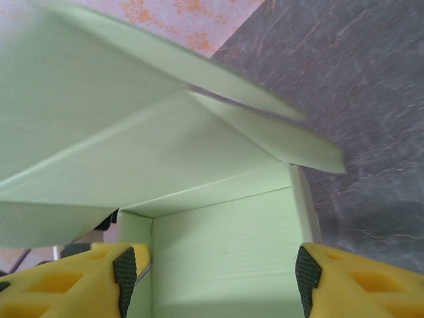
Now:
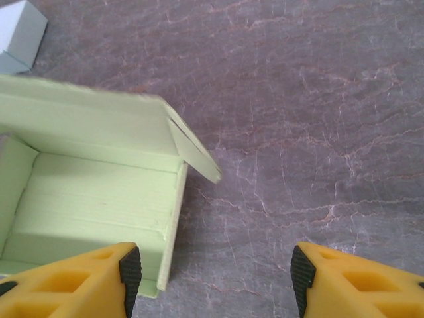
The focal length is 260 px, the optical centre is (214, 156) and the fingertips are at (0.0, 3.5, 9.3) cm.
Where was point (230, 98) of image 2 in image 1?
[350, 120]
